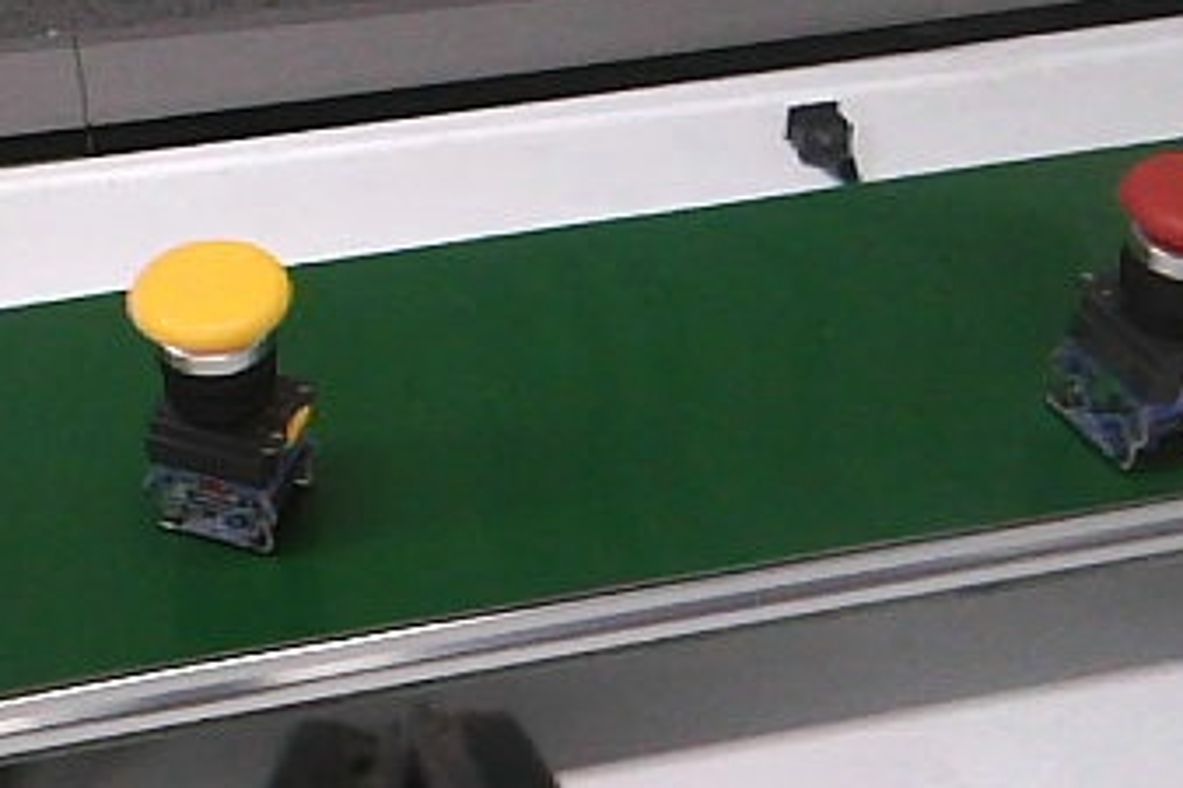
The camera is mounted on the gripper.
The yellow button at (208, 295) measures 3.7 centimeters across.
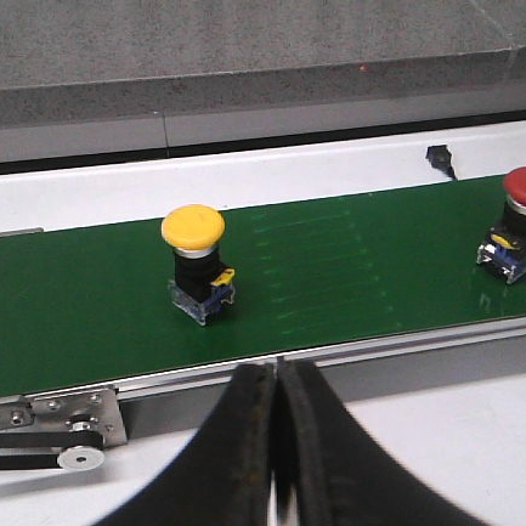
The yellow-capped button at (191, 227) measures 3.7 centimeters across.
